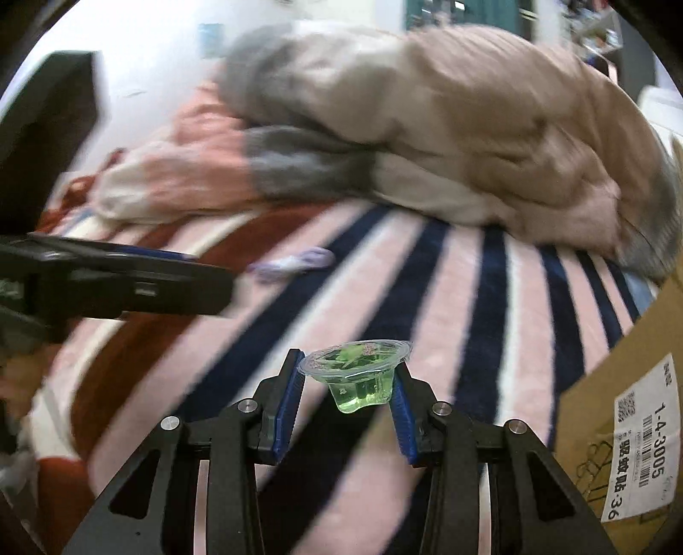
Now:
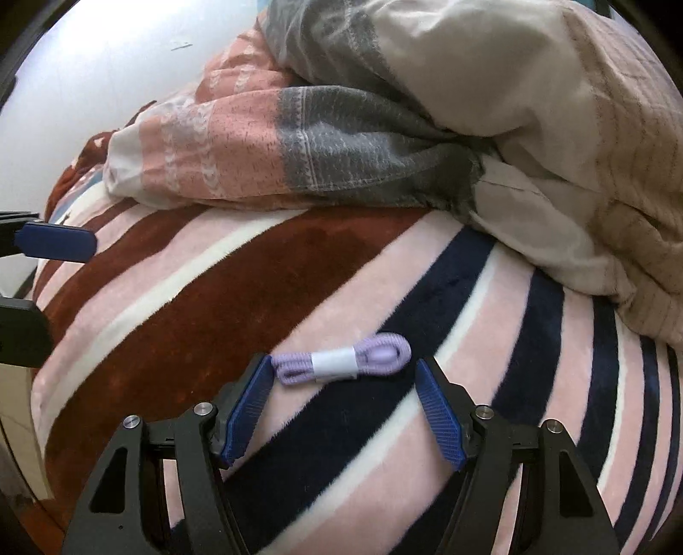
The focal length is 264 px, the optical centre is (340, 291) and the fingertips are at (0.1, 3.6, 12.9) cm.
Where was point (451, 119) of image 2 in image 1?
[352, 135]
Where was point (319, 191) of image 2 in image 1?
[276, 194]
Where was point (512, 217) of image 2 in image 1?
[403, 187]
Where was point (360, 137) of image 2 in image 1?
[297, 157]
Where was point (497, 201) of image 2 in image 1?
[392, 181]
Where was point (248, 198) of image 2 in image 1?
[228, 204]
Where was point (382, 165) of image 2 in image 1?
[313, 172]
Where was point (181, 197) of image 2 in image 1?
[178, 211]
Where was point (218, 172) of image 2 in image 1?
[208, 189]
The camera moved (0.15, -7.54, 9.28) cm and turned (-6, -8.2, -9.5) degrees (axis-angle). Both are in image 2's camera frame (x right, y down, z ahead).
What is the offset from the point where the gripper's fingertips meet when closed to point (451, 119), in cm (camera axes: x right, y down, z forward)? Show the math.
Same point in image 1: (352, 135)
Lens distortion: too large to triangulate
Estimated depth ~ 15.3 cm
Right of the camera ~ 8.2 cm
Down from the camera ~ -12.8 cm
Offset = (right, down, depth) - fingertips = (8.2, -12.8, 15.3) - (0.1, 3.6, 12.9) = (8.1, -16.4, 2.4) cm
Between the fingers? no
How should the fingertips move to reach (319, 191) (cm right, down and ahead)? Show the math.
Same point in image 1: (276, 194)
Lens distortion: too large to triangulate
Estimated depth ~ 18.2 cm
Right of the camera ~ -1.5 cm
Down from the camera ~ -7.3 cm
Offset = (right, down, depth) - fingertips = (-1.5, -7.3, 18.2) - (0.1, 3.6, 12.9) = (-1.6, -10.9, 5.3) cm
Between the fingers? no
